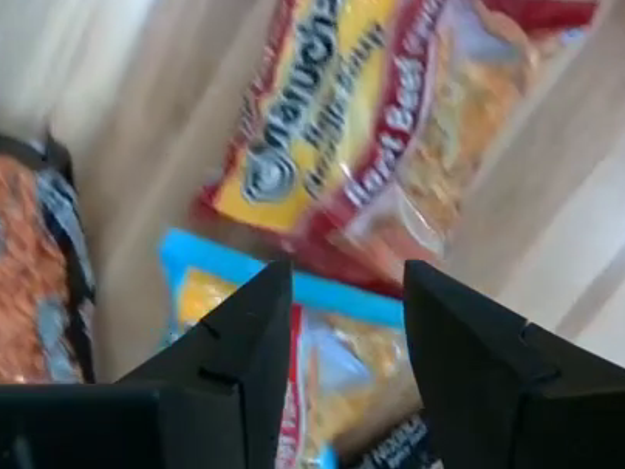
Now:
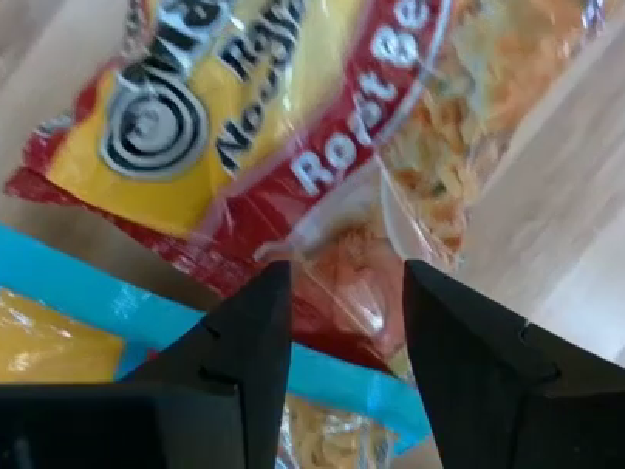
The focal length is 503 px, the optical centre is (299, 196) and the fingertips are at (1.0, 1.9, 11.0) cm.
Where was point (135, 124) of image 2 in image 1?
[259, 176]
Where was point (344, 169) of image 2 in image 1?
[375, 190]
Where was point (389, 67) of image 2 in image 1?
[397, 129]
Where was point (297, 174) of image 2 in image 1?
[349, 196]
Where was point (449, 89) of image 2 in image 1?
[433, 140]
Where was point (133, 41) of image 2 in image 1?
[252, 128]
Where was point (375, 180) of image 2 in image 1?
[393, 195]
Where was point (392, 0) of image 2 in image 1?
[396, 92]
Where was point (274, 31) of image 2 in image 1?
[331, 119]
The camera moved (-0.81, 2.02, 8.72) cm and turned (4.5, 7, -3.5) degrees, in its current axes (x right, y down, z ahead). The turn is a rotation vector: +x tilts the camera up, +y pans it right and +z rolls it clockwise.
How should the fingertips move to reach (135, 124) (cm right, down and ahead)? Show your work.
Match in image 1: (259, 176)
Lens distortion: small
Without the rotation = (259, 176) rotated by (-4.5, -7, 3.5) degrees = (196, 211)
Parallax in y = 211 - 124 = 87 px
Pixels from centre = 211 - 196 = 15 px
Depth = (focal length * move down - pixels from centre * move ahead) / parallax = (503 * 2.02 - 15 * 8.72) / 87 = (1016.06 - 130.8) / 87 = 885.26 / 87 = 10.2 cm
Right of the camera = (x - centre x) * depth / focal length = (135 - 299) * 10.2 / 503 = -3.3 cm
Down from the camera = (y - centre y) * depth / focal length = (124 - 196) * 10.2 / 503 = -1.5 cm
From the fingertips = (right, down, depth) - fingertips = (-3.3, -1.5, 10.2) - (1.0, 1.9, 11.0) = (-4.3, -3.4, -0.8) cm
Is that point where the fingertips would close? no
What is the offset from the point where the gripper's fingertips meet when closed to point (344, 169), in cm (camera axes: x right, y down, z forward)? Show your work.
Match in image 1: (375, 190)
Lens distortion: small
Without the rotation = (375, 190) rotated by (-4.5, -7, 3.5) degrees = (312, 232)
Parallax in y = 232 - 169 = 63 px
Pixels from centre = 232 - 196 = 36 px
Depth = (focal length * move down - pixels from centre * move ahead) / parallax = (503 * 2.02 - 36 * 8.72) / 63 = (1016.06 - 313.92) / 63 = 702.14 / 63 = 11.1 cm
Right of the camera = (x - centre x) * depth / focal length = (344 - 299) * 11.1 / 503 = 1.0 cm
Down from the camera = (y - centre y) * depth / focal length = (169 - 196) * 11.1 / 503 = -0.6 cm
From the fingertips = (right, down, depth) - fingertips = (1.0, -0.6, 11.1) - (1.0, 1.9, 11.0) = (0.0, -2.5, 0.1) cm
Is that point where the fingertips would close? no
